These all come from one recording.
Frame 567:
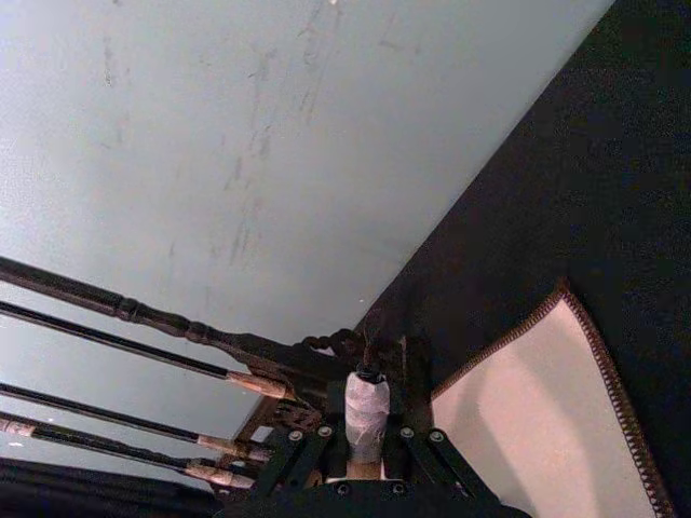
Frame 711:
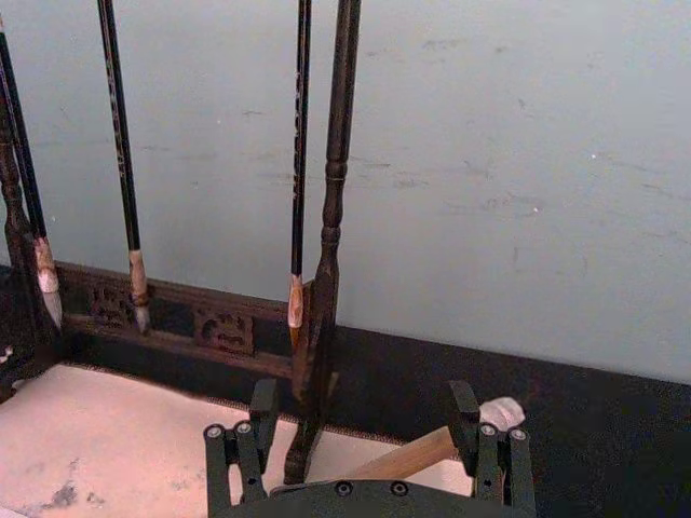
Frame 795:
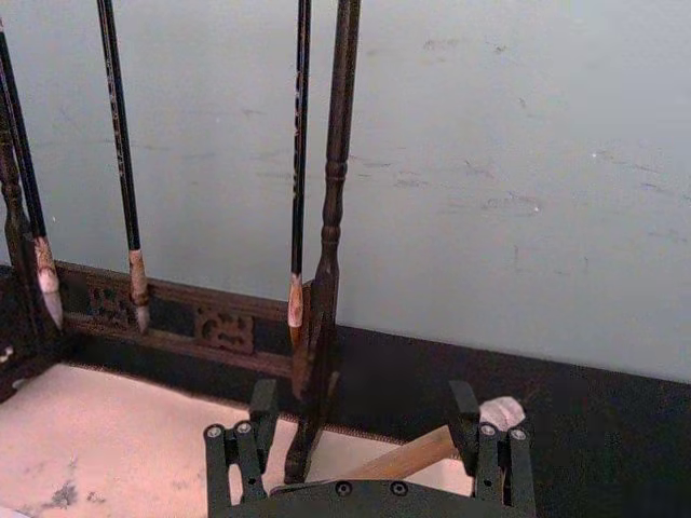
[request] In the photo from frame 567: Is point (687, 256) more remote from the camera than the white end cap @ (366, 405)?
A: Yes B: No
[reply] A
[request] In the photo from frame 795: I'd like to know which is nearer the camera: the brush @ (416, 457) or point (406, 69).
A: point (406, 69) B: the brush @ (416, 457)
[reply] B
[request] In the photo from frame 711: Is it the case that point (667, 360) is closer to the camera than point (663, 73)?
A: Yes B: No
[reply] B
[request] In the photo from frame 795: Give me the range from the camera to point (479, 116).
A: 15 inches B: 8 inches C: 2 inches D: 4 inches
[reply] A
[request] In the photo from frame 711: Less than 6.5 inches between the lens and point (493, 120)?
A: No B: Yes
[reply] A
